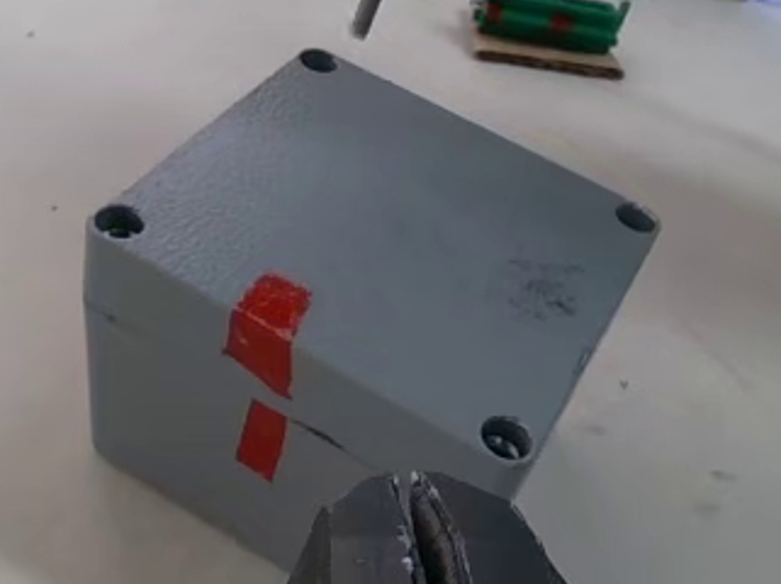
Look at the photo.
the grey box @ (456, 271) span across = 0.078m
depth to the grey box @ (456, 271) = 0.159m
